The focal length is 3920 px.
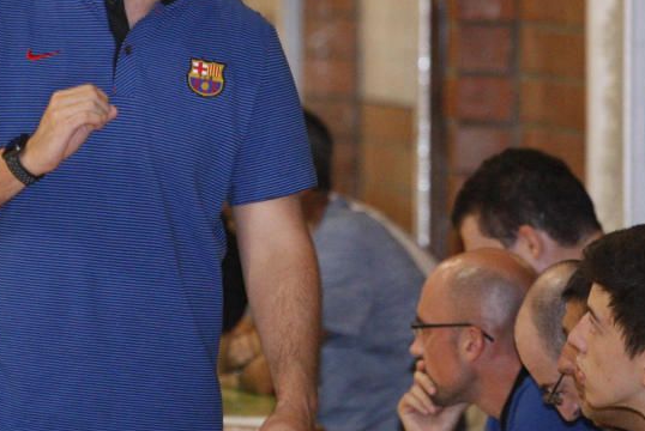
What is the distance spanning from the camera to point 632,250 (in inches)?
215

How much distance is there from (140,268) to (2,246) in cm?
20

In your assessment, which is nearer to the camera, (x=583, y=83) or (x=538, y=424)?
(x=538, y=424)

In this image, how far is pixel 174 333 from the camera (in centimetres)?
578

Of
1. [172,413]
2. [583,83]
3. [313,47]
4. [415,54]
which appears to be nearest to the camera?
[172,413]

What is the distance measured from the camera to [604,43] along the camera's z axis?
27.7 feet

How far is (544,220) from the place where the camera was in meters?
7.21

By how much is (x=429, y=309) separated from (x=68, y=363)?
3.43 feet

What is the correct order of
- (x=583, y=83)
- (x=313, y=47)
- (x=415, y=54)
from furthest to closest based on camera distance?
1. (x=313, y=47)
2. (x=415, y=54)
3. (x=583, y=83)

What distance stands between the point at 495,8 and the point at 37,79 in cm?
459

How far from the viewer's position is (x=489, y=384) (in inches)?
256

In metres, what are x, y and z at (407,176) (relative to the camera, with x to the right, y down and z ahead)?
(0.25, -0.11, 11.41)

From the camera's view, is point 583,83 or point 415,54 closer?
point 583,83

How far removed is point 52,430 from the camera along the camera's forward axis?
5625 millimetres

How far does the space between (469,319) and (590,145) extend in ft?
7.12

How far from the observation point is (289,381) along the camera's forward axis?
5.90m

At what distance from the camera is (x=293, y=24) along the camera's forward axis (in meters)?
13.3

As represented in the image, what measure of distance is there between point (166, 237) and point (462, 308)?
88 cm

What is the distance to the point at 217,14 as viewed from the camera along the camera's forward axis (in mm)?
6023

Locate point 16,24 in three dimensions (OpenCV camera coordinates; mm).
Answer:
(-451, -281, 5757)

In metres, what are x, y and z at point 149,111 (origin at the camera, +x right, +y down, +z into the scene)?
(-0.25, -0.15, 5.75)

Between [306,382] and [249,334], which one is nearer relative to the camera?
[306,382]

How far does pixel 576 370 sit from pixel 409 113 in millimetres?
5818
